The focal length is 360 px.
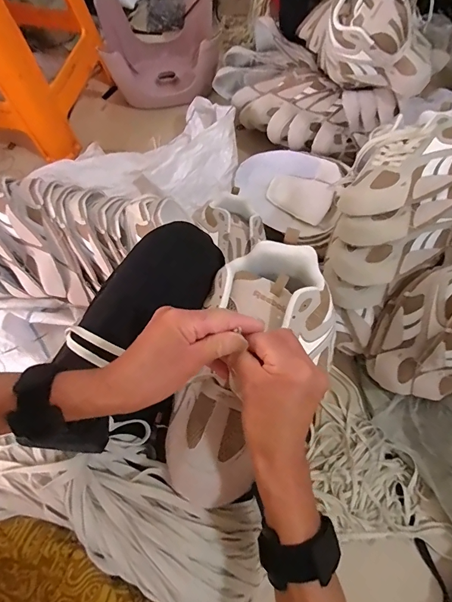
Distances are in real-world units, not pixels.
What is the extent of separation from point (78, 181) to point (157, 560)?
2.210ft

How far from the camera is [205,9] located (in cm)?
91.0

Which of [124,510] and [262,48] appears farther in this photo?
[262,48]

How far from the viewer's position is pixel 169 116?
0.983 metres

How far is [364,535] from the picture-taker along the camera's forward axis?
63.9 cm

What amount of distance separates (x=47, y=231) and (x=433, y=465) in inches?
31.05

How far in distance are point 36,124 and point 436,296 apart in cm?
92.2

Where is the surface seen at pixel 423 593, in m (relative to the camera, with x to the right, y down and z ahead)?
(0.326, 0.484, 0.619)

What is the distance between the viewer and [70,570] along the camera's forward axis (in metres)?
0.301

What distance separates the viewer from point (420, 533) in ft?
2.109

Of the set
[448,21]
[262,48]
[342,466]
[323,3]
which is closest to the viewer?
[342,466]

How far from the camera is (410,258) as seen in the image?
0.577 m

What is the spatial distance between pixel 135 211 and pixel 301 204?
0.365m

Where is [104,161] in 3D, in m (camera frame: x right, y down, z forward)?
(-0.264, -0.304, 0.754)

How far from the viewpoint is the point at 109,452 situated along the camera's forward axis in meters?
0.349

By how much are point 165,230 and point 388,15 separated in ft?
1.914

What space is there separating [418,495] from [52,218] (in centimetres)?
80.8

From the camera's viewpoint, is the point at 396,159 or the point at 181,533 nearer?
the point at 181,533

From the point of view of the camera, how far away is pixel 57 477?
1.008 feet

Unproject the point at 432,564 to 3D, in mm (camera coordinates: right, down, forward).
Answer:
(342, 436, 618)

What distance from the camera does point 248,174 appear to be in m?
0.818

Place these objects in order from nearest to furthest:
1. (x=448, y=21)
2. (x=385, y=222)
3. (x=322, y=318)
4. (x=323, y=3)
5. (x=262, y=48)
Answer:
(x=322, y=318)
(x=385, y=222)
(x=323, y=3)
(x=262, y=48)
(x=448, y=21)
